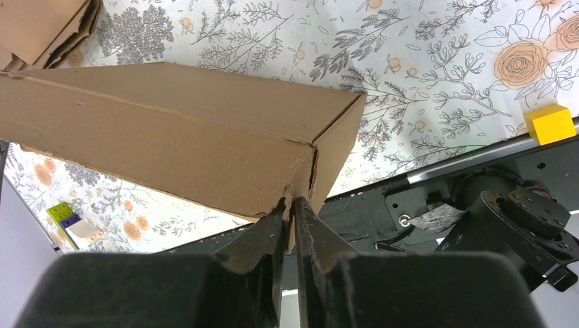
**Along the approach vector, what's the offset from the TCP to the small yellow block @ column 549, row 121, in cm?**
10.8 cm.

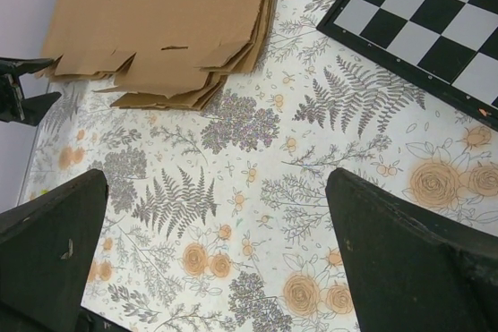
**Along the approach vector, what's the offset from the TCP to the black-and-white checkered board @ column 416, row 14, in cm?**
24.7 cm.

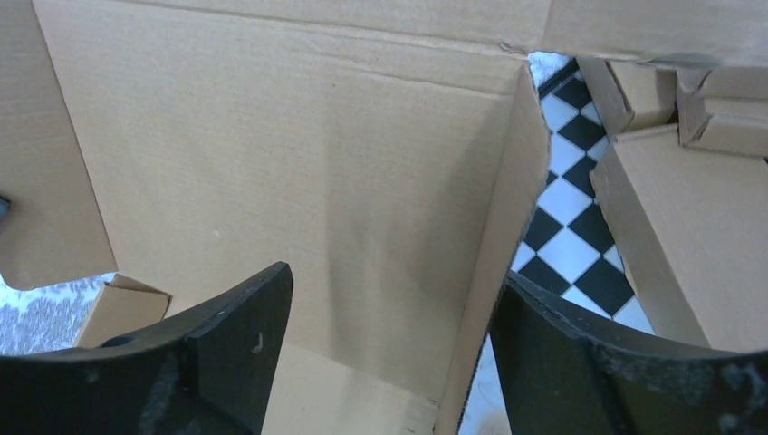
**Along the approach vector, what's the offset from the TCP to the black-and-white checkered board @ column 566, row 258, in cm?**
9.9 cm.

